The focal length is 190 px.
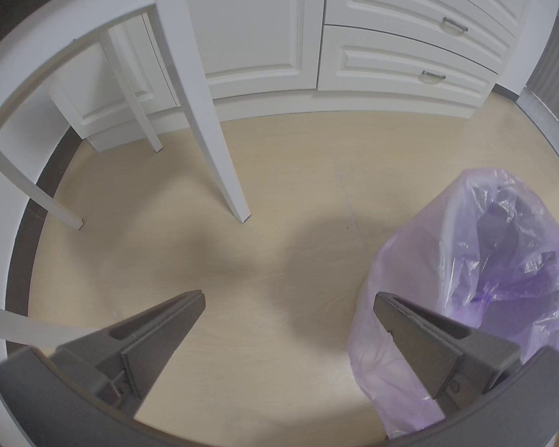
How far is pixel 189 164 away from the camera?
44.9 centimetres

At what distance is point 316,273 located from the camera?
0.328m

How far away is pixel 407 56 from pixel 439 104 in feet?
0.949

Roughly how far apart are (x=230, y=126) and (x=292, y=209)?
33.4 centimetres

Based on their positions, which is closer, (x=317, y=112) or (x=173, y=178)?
(x=173, y=178)

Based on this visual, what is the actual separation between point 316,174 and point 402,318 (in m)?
0.386

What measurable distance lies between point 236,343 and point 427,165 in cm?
62.1

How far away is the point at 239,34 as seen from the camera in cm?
28.8

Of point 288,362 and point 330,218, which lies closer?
point 288,362

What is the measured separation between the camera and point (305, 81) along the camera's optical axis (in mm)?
416

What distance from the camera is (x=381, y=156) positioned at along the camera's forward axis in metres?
0.439

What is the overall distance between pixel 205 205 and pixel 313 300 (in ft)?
0.955

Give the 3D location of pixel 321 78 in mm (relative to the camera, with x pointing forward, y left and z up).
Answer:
(409, -112, 387)

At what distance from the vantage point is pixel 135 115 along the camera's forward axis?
0.357 meters

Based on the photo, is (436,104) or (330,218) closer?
(330,218)

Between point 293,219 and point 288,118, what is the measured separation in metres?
0.337

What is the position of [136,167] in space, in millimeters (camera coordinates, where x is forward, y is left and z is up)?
(459, 422, 154)

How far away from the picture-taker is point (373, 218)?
367 mm

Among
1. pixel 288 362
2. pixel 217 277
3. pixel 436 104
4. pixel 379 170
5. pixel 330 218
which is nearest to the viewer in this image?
pixel 288 362

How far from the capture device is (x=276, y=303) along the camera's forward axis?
0.309m

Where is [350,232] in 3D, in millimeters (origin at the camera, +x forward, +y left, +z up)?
(356, -139, -19)

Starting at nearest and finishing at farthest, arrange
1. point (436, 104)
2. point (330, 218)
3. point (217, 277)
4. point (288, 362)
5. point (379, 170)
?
point (288, 362)
point (217, 277)
point (330, 218)
point (379, 170)
point (436, 104)

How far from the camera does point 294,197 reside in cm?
39.6
